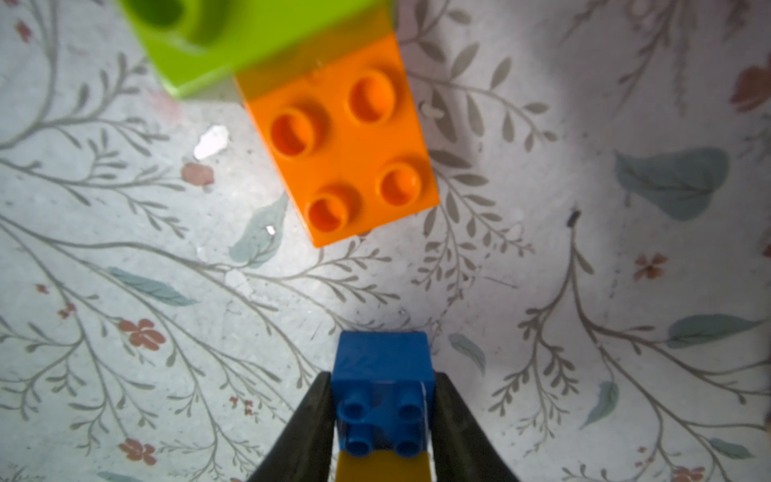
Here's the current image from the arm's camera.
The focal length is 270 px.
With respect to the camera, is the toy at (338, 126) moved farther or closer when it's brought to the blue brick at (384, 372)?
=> Farther
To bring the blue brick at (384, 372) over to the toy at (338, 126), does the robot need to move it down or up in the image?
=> Up
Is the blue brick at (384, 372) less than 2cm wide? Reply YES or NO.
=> NO
